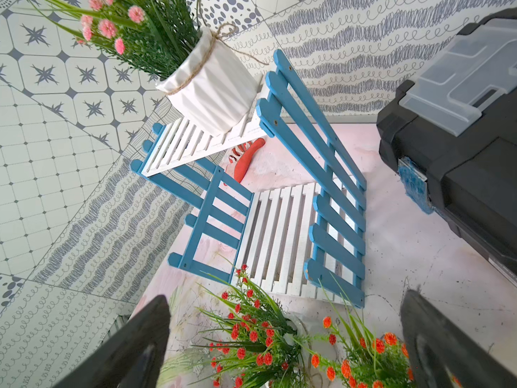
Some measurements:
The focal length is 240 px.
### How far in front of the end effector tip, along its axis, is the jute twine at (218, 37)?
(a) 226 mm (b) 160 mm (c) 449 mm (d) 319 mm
(a) 226 mm

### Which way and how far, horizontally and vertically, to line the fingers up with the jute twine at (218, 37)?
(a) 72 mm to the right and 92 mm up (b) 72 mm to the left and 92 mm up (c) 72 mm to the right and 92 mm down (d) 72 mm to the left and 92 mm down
(b) 72 mm to the left and 92 mm up

